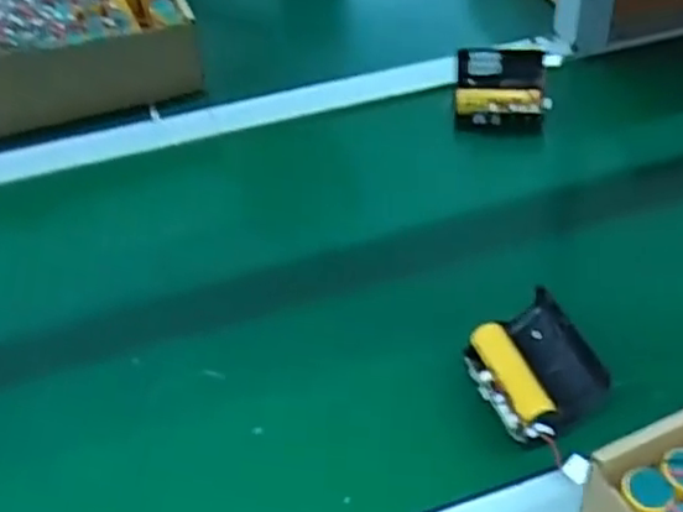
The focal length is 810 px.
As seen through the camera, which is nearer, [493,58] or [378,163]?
[493,58]

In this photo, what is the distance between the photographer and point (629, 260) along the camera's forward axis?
23.31 inches

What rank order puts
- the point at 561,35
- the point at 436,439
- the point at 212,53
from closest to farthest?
the point at 436,439 < the point at 561,35 < the point at 212,53

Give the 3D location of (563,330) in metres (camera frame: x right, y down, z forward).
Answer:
(0.132, 0.045, 0.476)

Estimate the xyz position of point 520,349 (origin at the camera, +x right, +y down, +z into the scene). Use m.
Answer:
(0.110, 0.058, 0.493)

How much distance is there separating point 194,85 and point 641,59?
0.43 meters

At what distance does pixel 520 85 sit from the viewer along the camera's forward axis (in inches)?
27.98

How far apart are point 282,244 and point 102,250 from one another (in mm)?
257

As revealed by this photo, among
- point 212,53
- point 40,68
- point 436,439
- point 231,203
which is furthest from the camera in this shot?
point 231,203

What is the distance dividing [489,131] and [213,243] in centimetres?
49.1

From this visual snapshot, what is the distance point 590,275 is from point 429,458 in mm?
181

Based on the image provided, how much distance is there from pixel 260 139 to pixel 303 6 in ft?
0.58

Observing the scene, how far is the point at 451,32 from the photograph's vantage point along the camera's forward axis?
106.6 cm

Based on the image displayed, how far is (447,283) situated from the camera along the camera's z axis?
1.977ft

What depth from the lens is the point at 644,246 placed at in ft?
1.97

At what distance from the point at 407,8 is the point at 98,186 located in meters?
0.45

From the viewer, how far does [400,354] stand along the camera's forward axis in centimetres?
55.8

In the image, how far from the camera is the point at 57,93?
69.1cm

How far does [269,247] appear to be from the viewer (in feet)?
3.74

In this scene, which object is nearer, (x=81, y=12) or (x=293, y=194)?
(x=81, y=12)

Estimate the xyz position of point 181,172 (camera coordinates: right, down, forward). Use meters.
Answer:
(-0.202, -0.106, 1.028)

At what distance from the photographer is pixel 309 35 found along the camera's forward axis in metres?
1.03
